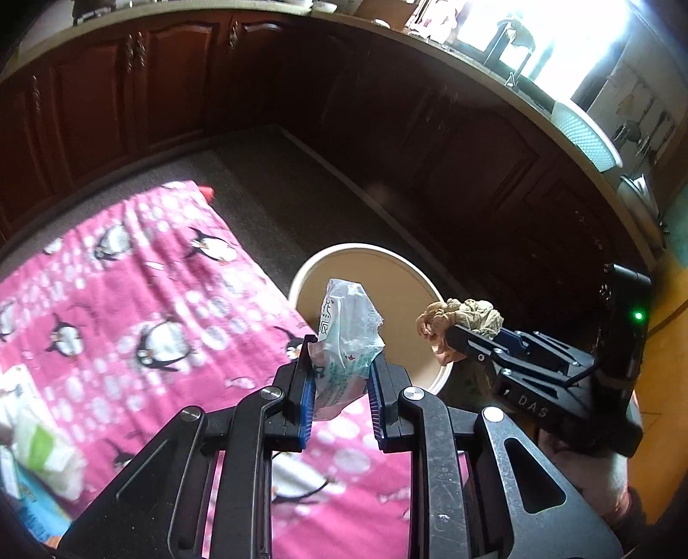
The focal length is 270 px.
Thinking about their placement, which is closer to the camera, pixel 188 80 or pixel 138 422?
pixel 138 422

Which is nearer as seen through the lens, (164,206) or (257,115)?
(164,206)

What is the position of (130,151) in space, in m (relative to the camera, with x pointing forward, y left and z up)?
(0.771, 0.906, 0.563)

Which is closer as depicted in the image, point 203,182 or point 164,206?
point 164,206

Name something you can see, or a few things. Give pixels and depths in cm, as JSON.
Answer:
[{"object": "table", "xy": [129, 301], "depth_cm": 18.5}, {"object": "white plastic wrapper", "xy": [348, 340], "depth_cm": 10.7}]

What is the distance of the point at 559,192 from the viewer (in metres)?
0.598

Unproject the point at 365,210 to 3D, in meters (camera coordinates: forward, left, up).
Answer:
(1.195, -0.117, 0.331)

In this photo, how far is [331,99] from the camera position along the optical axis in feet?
3.301

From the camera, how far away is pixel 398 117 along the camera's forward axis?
0.857 metres

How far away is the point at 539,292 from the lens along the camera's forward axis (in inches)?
31.76

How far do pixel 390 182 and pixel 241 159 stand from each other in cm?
72.5

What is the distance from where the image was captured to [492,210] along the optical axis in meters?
0.811

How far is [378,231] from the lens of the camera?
3.758 feet

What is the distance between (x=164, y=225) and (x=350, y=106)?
103.9cm

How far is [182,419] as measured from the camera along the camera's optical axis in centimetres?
6.0

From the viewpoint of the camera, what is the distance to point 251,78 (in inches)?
36.82

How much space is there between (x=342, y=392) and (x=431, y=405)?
0.043 m

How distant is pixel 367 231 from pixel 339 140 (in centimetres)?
46.3
